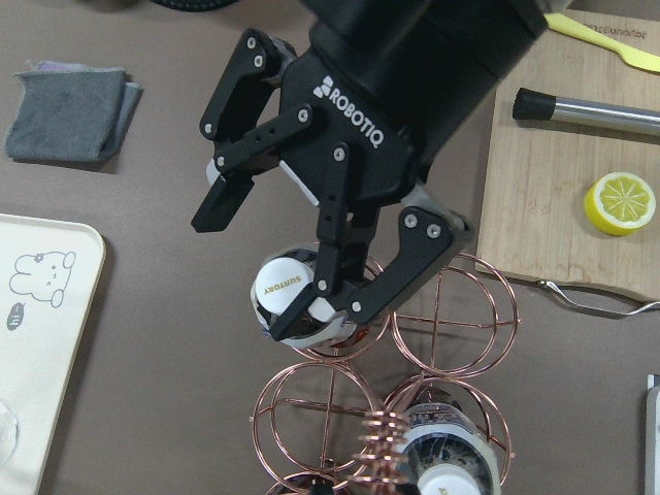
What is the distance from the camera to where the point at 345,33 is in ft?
0.56

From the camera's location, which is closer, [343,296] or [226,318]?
[343,296]

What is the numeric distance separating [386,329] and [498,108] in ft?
0.90

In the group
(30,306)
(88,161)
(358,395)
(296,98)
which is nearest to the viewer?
(296,98)

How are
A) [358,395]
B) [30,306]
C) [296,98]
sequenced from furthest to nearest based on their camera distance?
1. [30,306]
2. [358,395]
3. [296,98]

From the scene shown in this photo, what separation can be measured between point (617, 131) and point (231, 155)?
1.512 feet

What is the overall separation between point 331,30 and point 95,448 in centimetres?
43.5

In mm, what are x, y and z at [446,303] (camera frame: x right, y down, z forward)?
(114, 53, 473)

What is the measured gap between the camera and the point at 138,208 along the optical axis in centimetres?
51.9

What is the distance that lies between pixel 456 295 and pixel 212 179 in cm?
30.4

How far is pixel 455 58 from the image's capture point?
17.7cm

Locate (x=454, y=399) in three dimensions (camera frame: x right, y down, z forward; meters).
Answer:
(0.113, 0.137, 0.439)

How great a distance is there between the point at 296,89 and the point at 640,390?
428 mm

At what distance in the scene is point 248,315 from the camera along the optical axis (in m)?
0.48

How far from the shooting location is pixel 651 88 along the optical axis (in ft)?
1.74

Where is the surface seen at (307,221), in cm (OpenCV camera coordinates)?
(-2.4, -3.1, 50.6)

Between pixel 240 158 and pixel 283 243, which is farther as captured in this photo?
pixel 283 243

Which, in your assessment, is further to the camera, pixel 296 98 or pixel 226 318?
pixel 226 318

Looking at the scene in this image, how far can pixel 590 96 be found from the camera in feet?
1.74

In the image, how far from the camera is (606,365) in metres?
0.45

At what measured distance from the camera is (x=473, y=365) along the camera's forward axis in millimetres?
454

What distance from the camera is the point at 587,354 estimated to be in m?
0.45

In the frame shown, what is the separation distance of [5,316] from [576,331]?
568 mm
